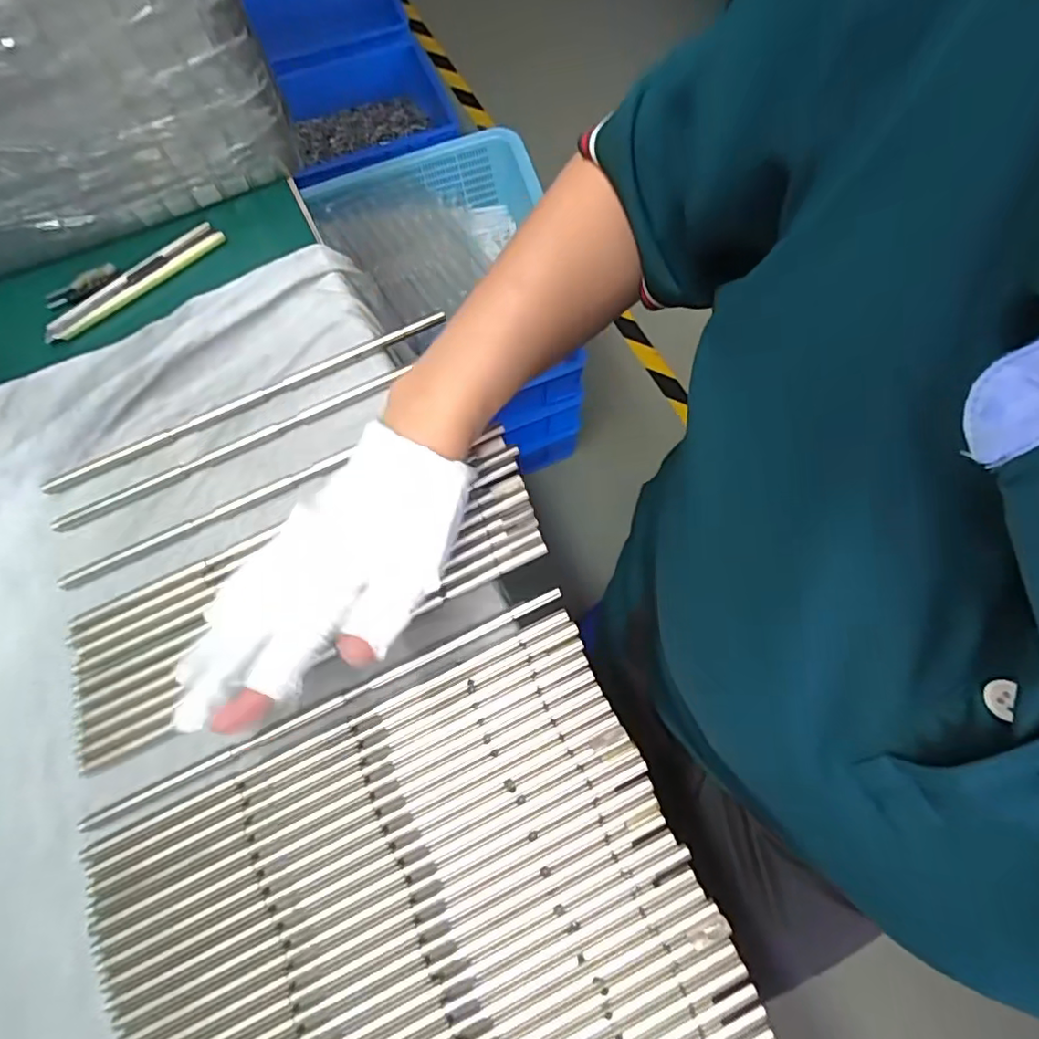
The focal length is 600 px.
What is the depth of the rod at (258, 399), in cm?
37.2
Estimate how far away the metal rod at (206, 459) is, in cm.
35.4
